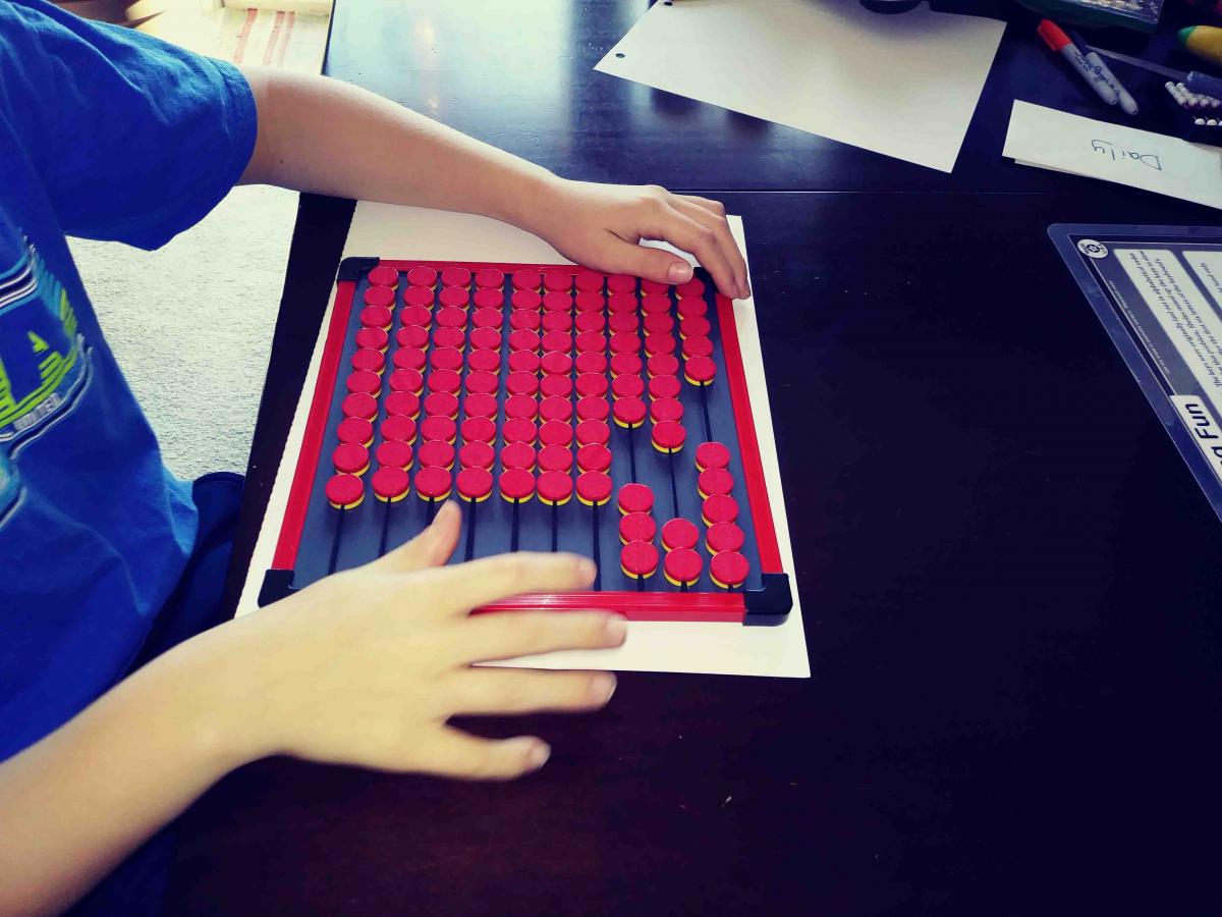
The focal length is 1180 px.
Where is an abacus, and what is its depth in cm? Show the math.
Location: (538, 434)
Endpoints: (303, 393), (765, 485)
Size in the image = √((765 − 303)² + (485 − 393)²) = 471 px
Real size ≈ 22.5 cm
Depth = focal length × real size ÷ size in the image = 1180 × 22.5 ÷ 471 = 56.4 cm
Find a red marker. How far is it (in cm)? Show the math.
Location: (1075, 59)
Endpoints: (1040, 20), (1116, 102)
Size in the image = √((1116 − 1040)² + (102 − 20)²) = 112 px
Real size ≈ 7.7 cm
Depth = focal length × real size ÷ size in the image = 1180 × 7.7 ÷ 112 = 81.1 cm
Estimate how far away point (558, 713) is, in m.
0.489
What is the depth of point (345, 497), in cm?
53.4
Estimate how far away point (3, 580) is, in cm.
55.6
